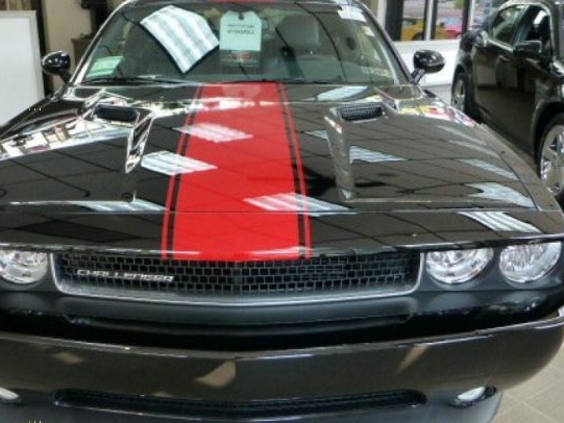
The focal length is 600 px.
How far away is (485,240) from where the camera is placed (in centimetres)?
125

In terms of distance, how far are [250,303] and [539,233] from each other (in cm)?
62

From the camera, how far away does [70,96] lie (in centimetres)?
206

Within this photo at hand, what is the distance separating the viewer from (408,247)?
121 centimetres

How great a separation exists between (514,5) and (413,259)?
421 centimetres

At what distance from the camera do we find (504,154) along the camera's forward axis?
5.39 feet

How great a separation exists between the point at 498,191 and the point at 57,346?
3.32ft

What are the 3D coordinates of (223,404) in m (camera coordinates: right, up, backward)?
(-0.12, -0.41, -1.26)

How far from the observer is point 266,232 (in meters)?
1.17

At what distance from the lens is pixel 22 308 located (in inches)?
48.0

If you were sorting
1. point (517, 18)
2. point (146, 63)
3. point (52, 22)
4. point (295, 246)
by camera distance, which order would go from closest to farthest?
point (295, 246) → point (146, 63) → point (517, 18) → point (52, 22)

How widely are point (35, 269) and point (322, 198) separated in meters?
0.62

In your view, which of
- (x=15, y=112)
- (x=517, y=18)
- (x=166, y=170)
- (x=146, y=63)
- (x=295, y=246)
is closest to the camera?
(x=295, y=246)

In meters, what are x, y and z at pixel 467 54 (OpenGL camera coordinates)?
(1.61, 1.37, -5.38)

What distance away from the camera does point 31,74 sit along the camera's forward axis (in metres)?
6.25

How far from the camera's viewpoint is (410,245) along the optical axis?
1.21 meters

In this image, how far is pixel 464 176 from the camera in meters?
1.44

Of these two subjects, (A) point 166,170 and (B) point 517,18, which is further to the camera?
(B) point 517,18

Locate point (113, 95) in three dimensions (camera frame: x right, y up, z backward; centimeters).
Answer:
(-57, 39, -199)

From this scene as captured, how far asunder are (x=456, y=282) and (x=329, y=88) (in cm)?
101

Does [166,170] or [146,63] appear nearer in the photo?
[166,170]

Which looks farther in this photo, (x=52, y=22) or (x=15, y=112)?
(x=52, y=22)

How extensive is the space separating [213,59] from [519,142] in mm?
2811
